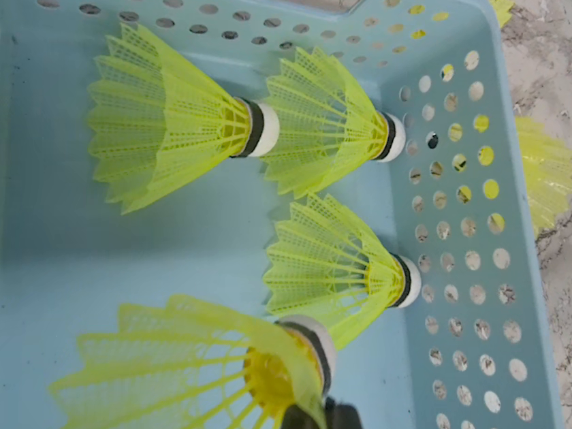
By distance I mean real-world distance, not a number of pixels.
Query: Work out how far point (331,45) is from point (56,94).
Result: 12.3 centimeters or so.
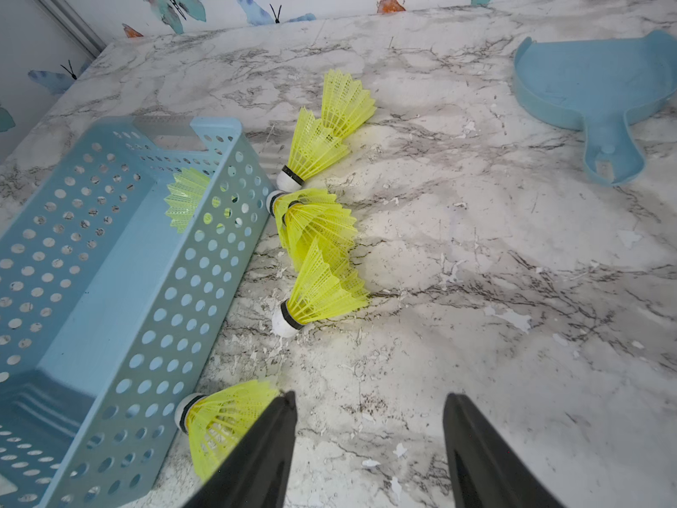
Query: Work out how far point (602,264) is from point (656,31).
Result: 25.2 centimeters or so.
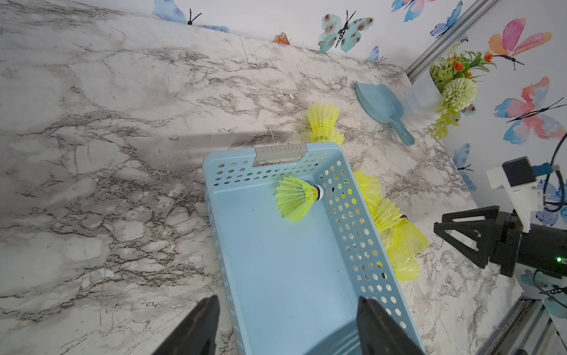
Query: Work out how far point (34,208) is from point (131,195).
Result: 8.3 centimeters or so.
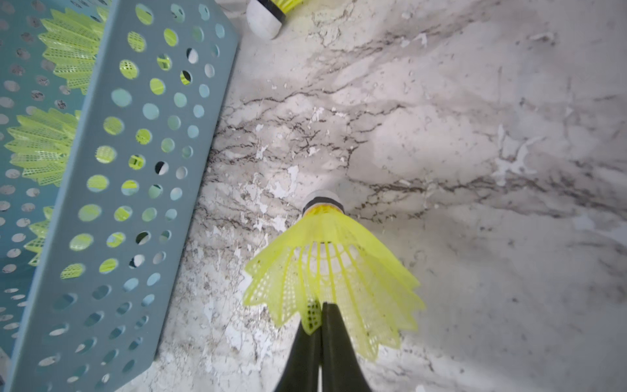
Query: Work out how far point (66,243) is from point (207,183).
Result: 8.8 centimeters or so.
